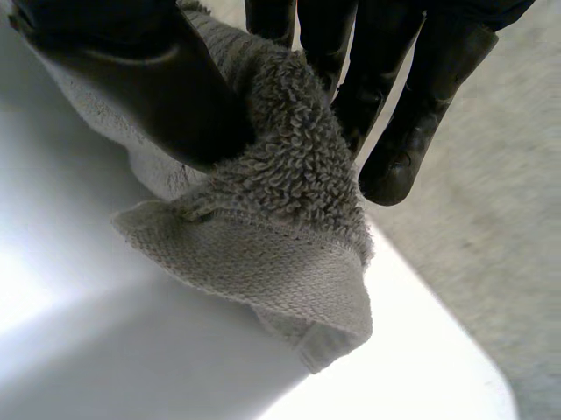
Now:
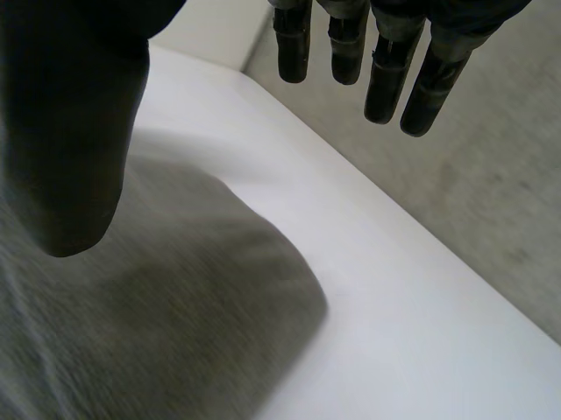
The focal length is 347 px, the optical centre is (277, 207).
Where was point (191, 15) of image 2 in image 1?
out of view
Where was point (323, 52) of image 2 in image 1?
out of view
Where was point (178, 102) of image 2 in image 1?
out of view
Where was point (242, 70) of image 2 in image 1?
out of view
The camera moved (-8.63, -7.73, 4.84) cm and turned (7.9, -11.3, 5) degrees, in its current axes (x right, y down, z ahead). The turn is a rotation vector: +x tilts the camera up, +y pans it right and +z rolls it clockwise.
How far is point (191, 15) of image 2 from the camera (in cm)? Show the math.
Same point in image 1: out of view, so can't triangulate
Depth by eye ~ 75.3 cm
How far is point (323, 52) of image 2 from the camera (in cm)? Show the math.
Same point in image 1: out of view, so can't triangulate
Depth by eye ~ 80.1 cm
